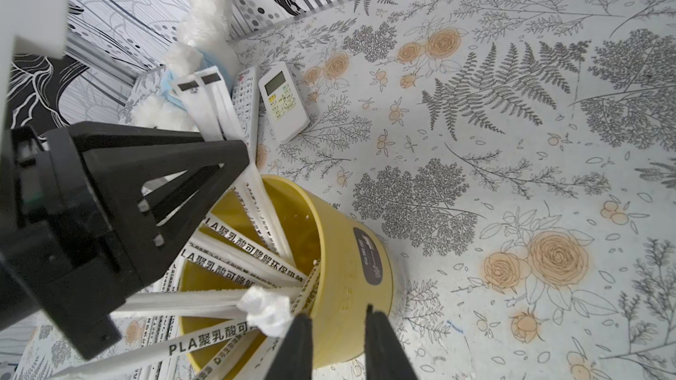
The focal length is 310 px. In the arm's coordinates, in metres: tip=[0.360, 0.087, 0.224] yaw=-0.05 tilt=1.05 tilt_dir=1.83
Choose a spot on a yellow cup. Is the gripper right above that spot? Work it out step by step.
Yellow cup: at (325, 235)
Spot straight below the gripper: (459, 337)
Gap right in the picture ≈ -0.039 m
Gap up in the picture ≈ 0.045 m
Picture right, in the arm's axes = (cos(yaw), sin(yaw)) = (cos(-0.05), sin(-0.05)) = (0.999, -0.050)
Picture up, in the arm's axes = (-sin(yaw), cos(yaw)) = (0.050, 0.999)
Move = gap right * picture right + gap up * picture up = -0.039 * (0.999, -0.050) + 0.045 * (0.050, 0.999) = (-0.037, 0.047) m
New position = tip + move = (0.360, 0.087) + (-0.037, 0.047) = (0.323, 0.134) m
Length of the move = sqrt((-0.037)^2 + 0.047^2) = 0.060 m
Lined up (within 0.02 m)? 0.060 >= 0.02, so no
